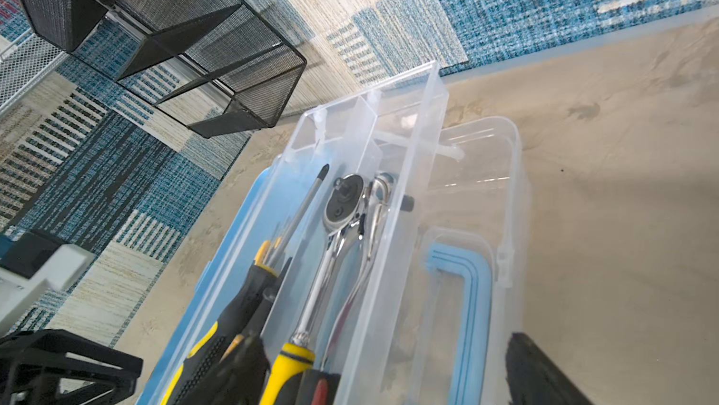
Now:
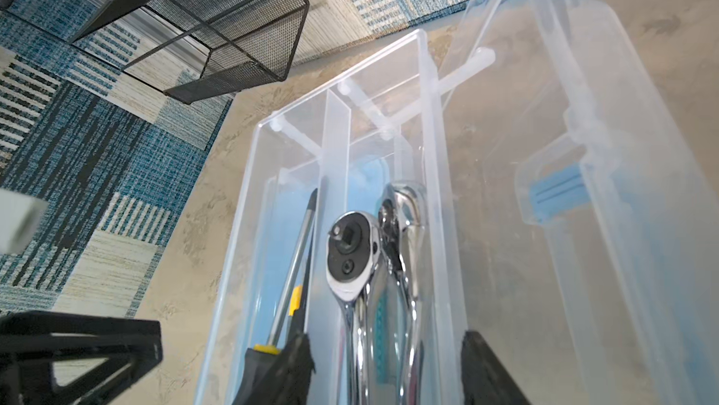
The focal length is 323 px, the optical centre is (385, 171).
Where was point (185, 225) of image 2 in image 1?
[186, 246]
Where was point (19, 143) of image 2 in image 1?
[64, 158]
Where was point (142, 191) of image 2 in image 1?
[158, 211]
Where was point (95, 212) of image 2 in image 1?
[114, 225]
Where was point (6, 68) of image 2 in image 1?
[67, 97]
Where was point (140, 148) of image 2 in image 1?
[163, 173]
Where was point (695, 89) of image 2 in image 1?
[599, 177]
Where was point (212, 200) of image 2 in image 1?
[211, 227]
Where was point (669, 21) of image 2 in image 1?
[591, 108]
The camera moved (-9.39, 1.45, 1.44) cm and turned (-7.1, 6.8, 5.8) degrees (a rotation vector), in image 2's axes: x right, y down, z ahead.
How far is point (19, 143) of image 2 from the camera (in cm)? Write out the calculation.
Match in image 1: (64, 158)
Lens distortion: small
Without the rotation = (64, 158) rotated by (7.1, -6.8, -5.8) degrees = (-27, 153)
Disparity in x = -27 − 19 = -46 px
Pixels from centre = -27 − 385 = -412 px
Depth = (focal length × move right − pixels from centre × move ahead) ÷ disparity = (323 × (-9.39) − (-412) × 1.44) ÷ (-46) = (-3032.97 − (-593.28)) ÷ (-46) = -2439.69 ÷ (-46) = 53.0 cm
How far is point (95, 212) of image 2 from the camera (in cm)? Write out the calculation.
Match in image 1: (114, 225)
Lens distortion: small
Without the rotation = (114, 225) rotated by (7.1, -6.8, -5.8) degrees = (53, 220)
Disparity in x = 53 − 95 = -42 px
Pixels from centre = 53 − 385 = -332 px
Depth = (focal length × move right − pixels from centre × move ahead) ÷ disparity = (323 × (-9.39) − (-332) × 1.44) ÷ (-42) = (-3032.97 − (-478.08)) ÷ (-42) = -2554.89 ÷ (-42) = 60.8 cm
